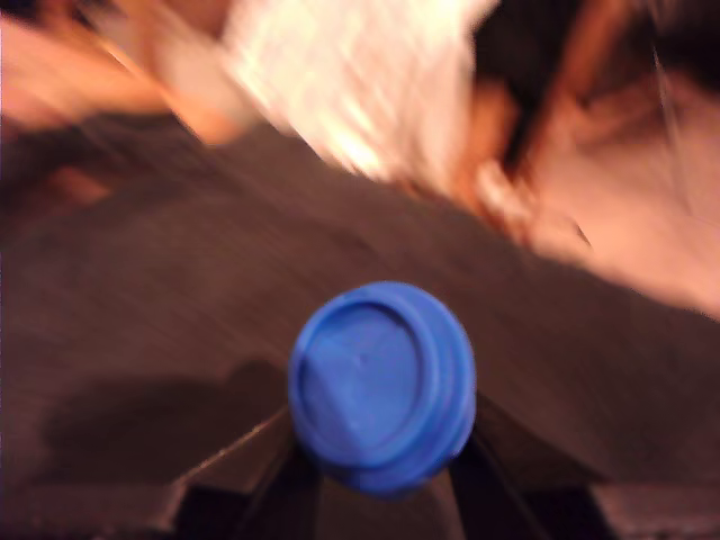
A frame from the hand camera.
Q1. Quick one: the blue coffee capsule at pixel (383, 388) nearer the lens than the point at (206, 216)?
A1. Yes

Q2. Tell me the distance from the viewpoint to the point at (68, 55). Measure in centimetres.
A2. 57.1 cm

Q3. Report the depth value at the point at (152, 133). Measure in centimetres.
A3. 41.1 cm

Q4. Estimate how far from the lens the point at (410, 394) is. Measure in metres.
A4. 0.080 m

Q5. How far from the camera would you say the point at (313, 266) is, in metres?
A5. 0.329 m

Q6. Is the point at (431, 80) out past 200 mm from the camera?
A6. Yes

